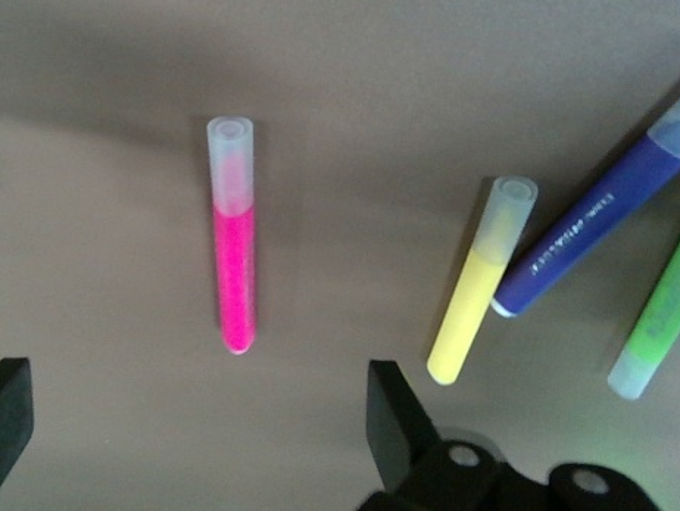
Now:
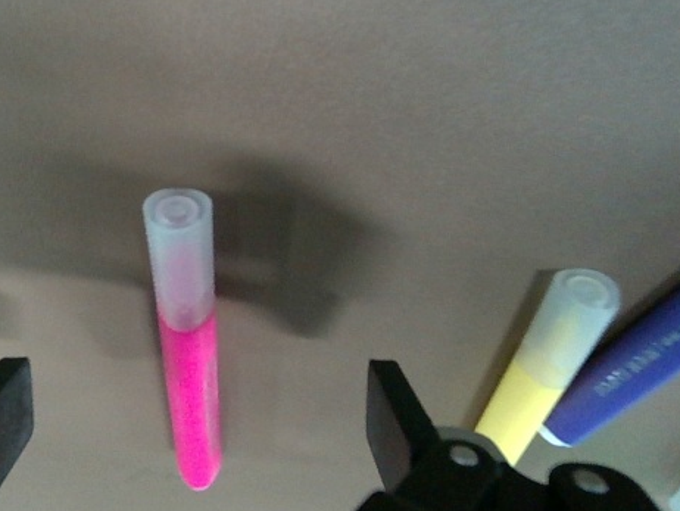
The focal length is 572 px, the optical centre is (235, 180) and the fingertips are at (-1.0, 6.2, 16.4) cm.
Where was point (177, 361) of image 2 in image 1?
[226, 240]
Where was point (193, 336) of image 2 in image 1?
[239, 221]
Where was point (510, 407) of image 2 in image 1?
[470, 285]
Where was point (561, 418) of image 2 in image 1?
[507, 293]
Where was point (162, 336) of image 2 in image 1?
[215, 218]
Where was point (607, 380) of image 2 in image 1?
[537, 261]
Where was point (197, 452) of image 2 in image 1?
[238, 318]
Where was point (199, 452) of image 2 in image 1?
[239, 318]
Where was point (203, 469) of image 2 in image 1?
[243, 333]
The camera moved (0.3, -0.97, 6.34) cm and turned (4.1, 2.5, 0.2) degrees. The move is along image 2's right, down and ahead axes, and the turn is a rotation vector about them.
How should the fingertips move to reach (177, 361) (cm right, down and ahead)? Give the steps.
Match in image 1: (226, 240)
Lens distortion: small
Corrected for the turn = (226, 240) rotated by (-4.1, -2.5, -0.2) degrees = (201, 282)
Shift in y = 282 - 361 = -79 px
Pixels from centre = 282 - 180 = 102 px
Depth = (focal length · move down - pixels from centre · move ahead) / shift = (572 · (-0.97) - 102 · 6.34) / (-79) = (-554.84 - 646.68) / (-79) = -1201.52 / (-79) = 15.2 cm
Right of the camera = (x - centre x) · depth / focal length = (177 - 235) · 15.2 / 572 = -1.5 cm
Down from the camera = (y - centre y) · depth / focal length = (361 - 180) · 15.2 / 572 = 4.8 cm
Offset = (right, down, depth) - fingertips = (-1.5, 4.8, 15.2) - (-1.0, 6.2, 16.4) = (-0.5, -1.4, -1.2) cm
Between the fingers? maybe
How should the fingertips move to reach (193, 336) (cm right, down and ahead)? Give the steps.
Match in image 1: (239, 221)
Lens distortion: small
Corrected for the turn = (239, 221) rotated by (-4.1, -2.5, -0.2) degrees = (214, 263)
Shift in y = 263 - 336 = -73 px
Pixels from centre = 263 - 180 = 83 px
Depth = (focal length · move down - pixels from centre · move ahead) / shift = (572 · (-0.97) - 83 · 6.34) / (-73) = (-554.84 - 526.22) / (-73) = -1081.06 / (-73) = 14.8 cm
Right of the camera = (x - centre x) · depth / focal length = (193 - 235) · 14.8 / 572 = -1.1 cm
Down from the camera = (y - centre y) · depth / focal length = (336 - 180) · 14.8 / 572 = 4.0 cm
Offset = (right, down, depth) - fingertips = (-1.1, 4.0, 14.8) - (-1.0, 6.2, 16.4) = (-0.1, -2.2, -1.6) cm
Between the fingers? no
